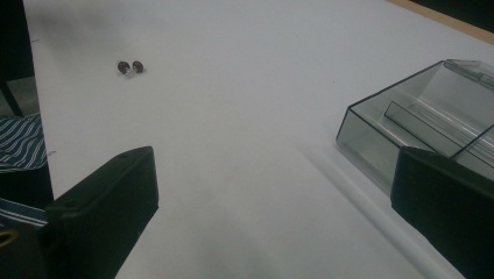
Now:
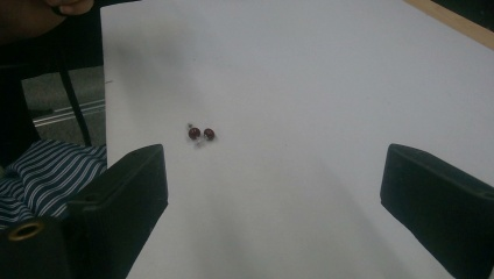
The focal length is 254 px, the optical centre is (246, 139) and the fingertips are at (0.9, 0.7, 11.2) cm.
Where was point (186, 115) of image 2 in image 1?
[115, 56]
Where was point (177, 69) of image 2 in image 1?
[105, 27]
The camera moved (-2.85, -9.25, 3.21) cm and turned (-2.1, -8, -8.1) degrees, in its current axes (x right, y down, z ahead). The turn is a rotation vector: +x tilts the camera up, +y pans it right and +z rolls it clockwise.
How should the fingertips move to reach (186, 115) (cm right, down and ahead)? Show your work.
Match in image 1: (115, 56)
Lens distortion: small
Without the rotation = (115, 56) rotated by (2.1, 8, 8.1) degrees = (168, 36)
Shift in y = 36 − 115 = -79 px
Pixels from centre = 36 − 139 = -103 px
Depth = (focal length × move down − pixels from centre × move ahead) ÷ shift = (254 × (-9.25) − (-103) × 3.21) ÷ (-79) = (-2349.5 − (-330.63)) ÷ (-79) = -2018.87 ÷ (-79) = 25.6 cm
Right of the camera = (x − centre x) × depth ÷ focal length = (186 − 246) × 25.6 ÷ 254 = -6.0 cm
Down from the camera = (y − centre y) × depth ÷ focal length = (115 − 139) × 25.6 ÷ 254 = -2.4 cm
From the fingertips = (right, down, depth) − fingertips = (-6.0, -2.4, 25.6) − (0.9, 0.7, 11.2) = (-6.9, -3.1, 14.4) cm
Between the fingers? no
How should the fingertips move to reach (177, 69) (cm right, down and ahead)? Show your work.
Match in image 1: (105, 27)
Lens distortion: small
Without the rotation = (105, 27) rotated by (2.1, 8, 8.1) degrees = (163, 7)
Shift in y = 7 − 69 = -62 px
Pixels from centre = 7 − 139 = -132 px
Depth = (focal length × move down − pixels from centre × move ahead) ÷ shift = (254 × (-9.25) − (-132) × 3.21) ÷ (-62) = (-2349.5 − (-423.72)) ÷ (-62) = -1925.78 ÷ (-62) = 31.1 cm
Right of the camera = (x − centre x) × depth ÷ focal length = (177 − 246) × 31.1 ÷ 254 = -8.4 cm
Down from the camera = (y − centre y) × depth ÷ focal length = (69 − 139) × 31.1 ÷ 254 = -8.6 cm
From the fingertips = (right, down, depth) − fingertips = (-8.4, -8.6, 31.1) − (0.9, 0.7, 11.2) = (-9.3, -9.3, 19.9) cm
Between the fingers? no
